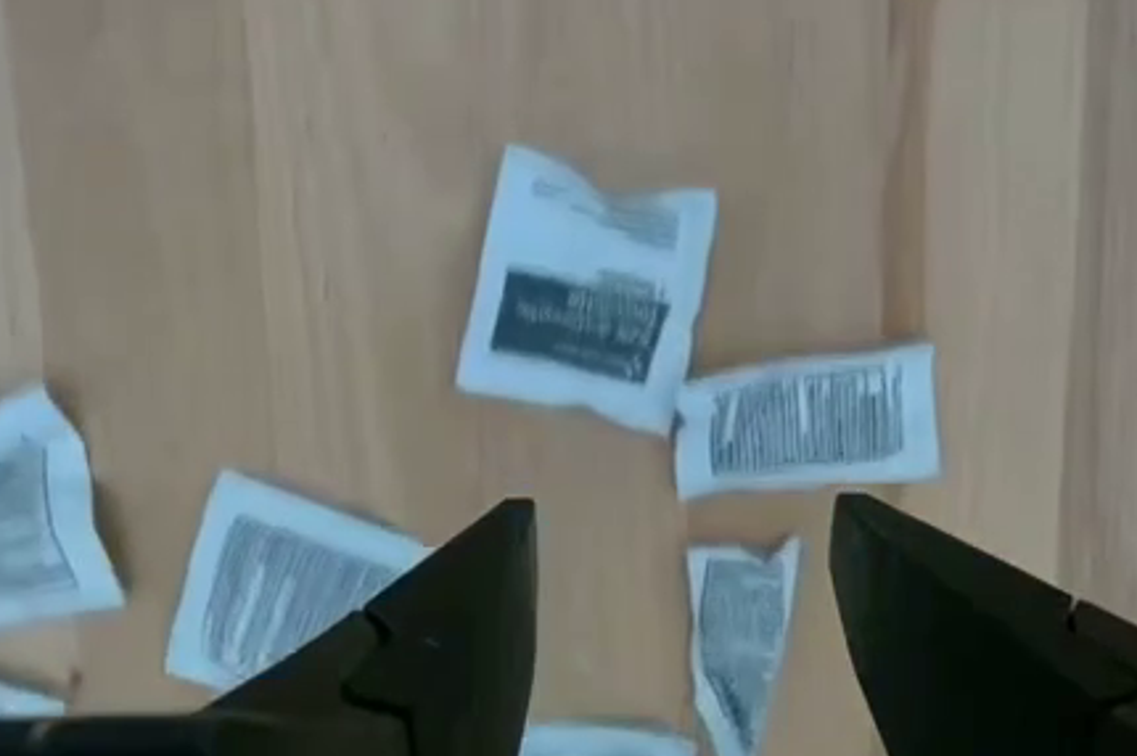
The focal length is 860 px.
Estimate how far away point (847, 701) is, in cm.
21.0
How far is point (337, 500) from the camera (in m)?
0.19
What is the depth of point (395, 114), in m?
0.18
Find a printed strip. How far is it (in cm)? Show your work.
Position in the image: (807, 421)
Edge pixels: (674, 429), (938, 410)
Span in the image = √((938 - 674)² + (429 - 410)²) = 265 px
Actual span ≈ 6.3 cm
Depth = focal length × actual span / span in the image = 860 × 6.3 / 265 = 20.4 cm
